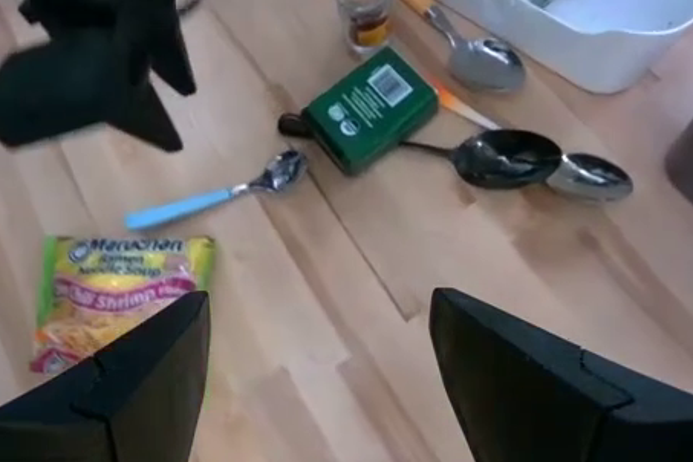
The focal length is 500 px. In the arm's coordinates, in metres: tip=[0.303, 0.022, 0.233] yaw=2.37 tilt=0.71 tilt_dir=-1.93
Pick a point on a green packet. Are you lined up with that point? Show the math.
Green packet: at (370, 101)
Spot straight below the gripper: (420, 357)
Offset right in the picture ≈ -0.019 m
Offset up in the picture ≈ 0.174 m
Picture right, in the arm's axes = (cos(yaw), sin(yaw)) = (cos(2.37), sin(2.37)) = (-0.717, 0.697)
Picture up, in the arm's axes = (-sin(yaw), cos(yaw)) = (-0.697, -0.717)
Move = offset right · picture right + offset up · picture up = -0.019 · (-0.717, 0.697) + 0.174 · (-0.697, -0.717) = (-0.108, -0.138) m
Goal = tip + move = (0.303, 0.022) + (-0.108, -0.138) = (0.195, -0.116) m
Length of the move = √((-0.108)² + (-0.138)²) = 0.175 m
Lined up (within 0.02 m)? 0.175 ≥ 0.02, so no
